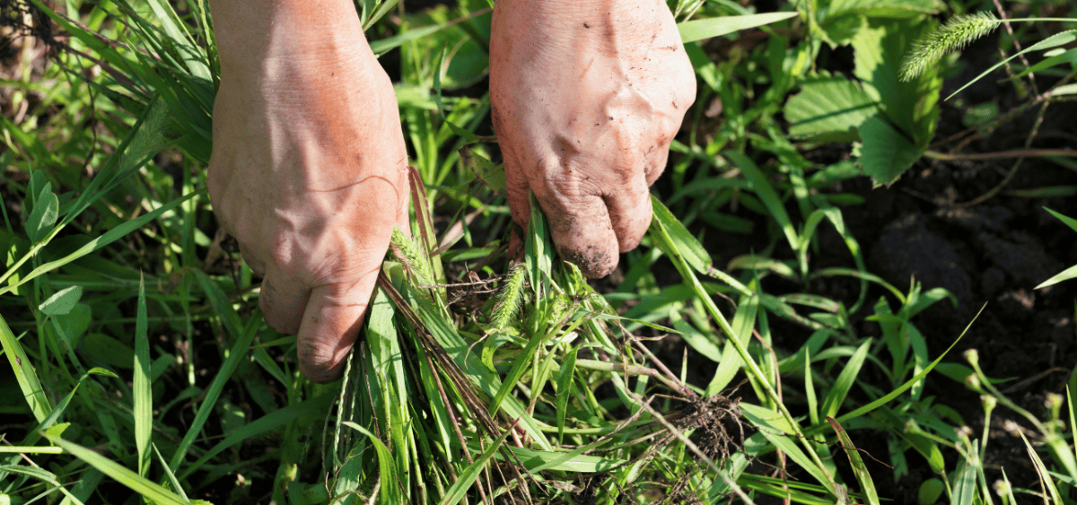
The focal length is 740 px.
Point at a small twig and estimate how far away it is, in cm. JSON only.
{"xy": [1013, 167], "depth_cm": 43.0}
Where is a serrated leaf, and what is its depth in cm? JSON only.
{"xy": [888, 82], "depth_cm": 43.6}
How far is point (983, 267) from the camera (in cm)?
40.8
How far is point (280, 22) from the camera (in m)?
0.258
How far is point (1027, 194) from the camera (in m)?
0.424
